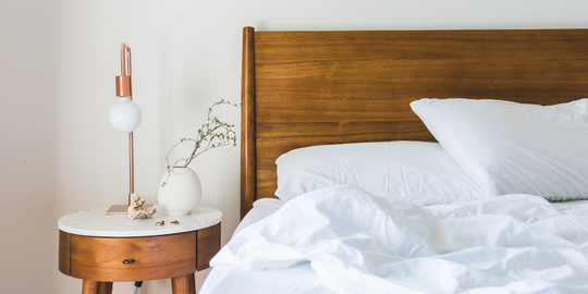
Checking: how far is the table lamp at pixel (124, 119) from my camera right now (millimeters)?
1568 mm
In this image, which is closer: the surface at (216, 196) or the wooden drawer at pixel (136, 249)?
the wooden drawer at pixel (136, 249)
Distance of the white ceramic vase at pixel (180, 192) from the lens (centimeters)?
155.5 cm
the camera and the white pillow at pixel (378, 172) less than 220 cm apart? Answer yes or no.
yes
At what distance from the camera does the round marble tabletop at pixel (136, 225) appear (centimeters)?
146.4 cm
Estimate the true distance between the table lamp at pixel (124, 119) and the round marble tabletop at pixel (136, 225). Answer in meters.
0.295 m
